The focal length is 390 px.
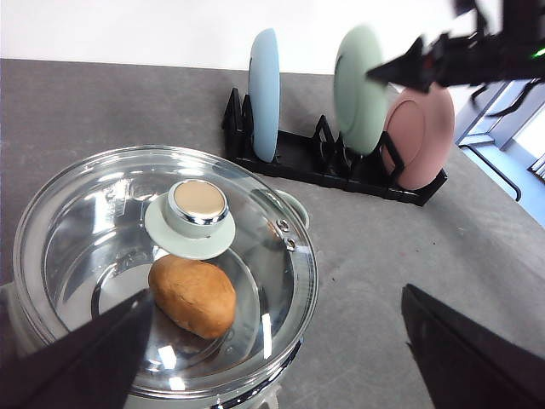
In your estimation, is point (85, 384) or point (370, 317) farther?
point (370, 317)

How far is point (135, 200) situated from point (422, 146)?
1.543ft

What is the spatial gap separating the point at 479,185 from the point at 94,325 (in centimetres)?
97.9

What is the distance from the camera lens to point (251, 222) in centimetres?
42.0

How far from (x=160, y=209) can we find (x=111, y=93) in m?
0.455

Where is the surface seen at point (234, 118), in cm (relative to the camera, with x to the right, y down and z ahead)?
(-8.1, -14.3, 64.2)

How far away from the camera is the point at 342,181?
0.700m

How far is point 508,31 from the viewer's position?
431mm

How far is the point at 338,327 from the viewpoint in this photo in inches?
19.61

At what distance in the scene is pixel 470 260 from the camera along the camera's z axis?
70.5 centimetres

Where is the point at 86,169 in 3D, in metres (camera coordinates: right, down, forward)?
(-0.174, -0.031, 0.344)

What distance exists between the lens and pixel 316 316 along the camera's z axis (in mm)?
498

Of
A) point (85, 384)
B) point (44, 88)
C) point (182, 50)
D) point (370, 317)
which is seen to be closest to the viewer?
point (85, 384)

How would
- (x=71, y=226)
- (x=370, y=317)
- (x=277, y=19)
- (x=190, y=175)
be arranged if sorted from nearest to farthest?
(x=71, y=226), (x=190, y=175), (x=370, y=317), (x=277, y=19)

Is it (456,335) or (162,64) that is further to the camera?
(162,64)

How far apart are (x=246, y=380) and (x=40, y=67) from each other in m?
0.627

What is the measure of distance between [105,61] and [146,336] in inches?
28.83

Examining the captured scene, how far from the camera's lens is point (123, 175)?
37.4 cm

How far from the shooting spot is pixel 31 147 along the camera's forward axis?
520mm

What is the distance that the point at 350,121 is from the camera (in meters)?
0.615

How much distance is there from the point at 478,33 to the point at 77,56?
639 mm

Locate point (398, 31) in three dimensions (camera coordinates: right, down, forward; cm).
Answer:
(31.1, -46.3, 104.8)
